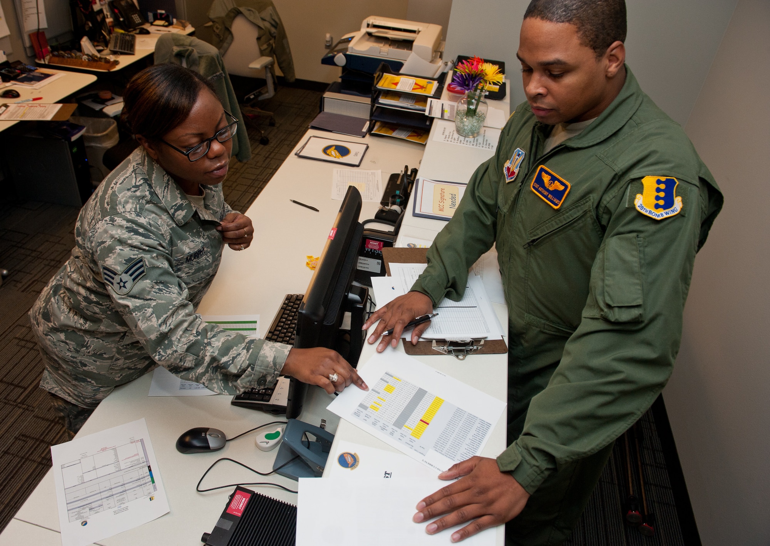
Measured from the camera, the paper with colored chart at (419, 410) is 1.04 m away.
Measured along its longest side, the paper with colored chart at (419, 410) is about 0.26 m.
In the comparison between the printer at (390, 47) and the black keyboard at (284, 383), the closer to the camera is the black keyboard.
